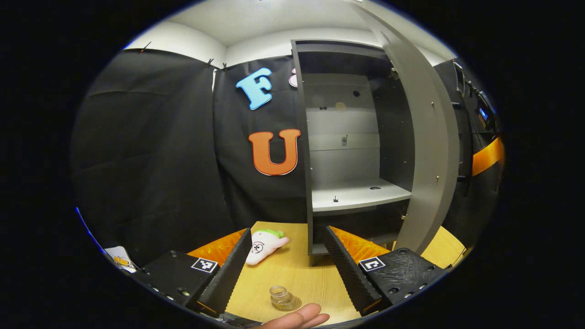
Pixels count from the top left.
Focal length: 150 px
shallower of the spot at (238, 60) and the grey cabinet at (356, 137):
The grey cabinet at (356, 137).
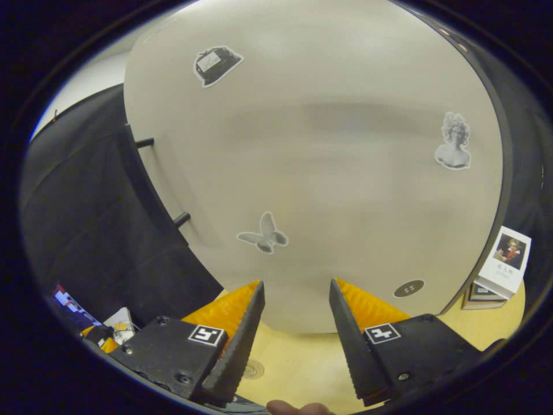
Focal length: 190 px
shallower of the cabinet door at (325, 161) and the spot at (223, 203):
The cabinet door at (325, 161).
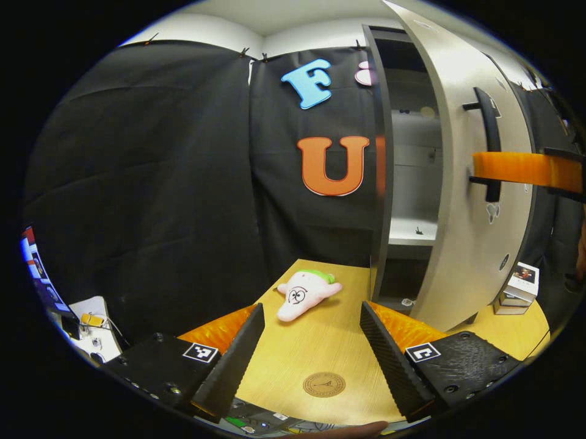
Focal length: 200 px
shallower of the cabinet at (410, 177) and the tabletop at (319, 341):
The tabletop.
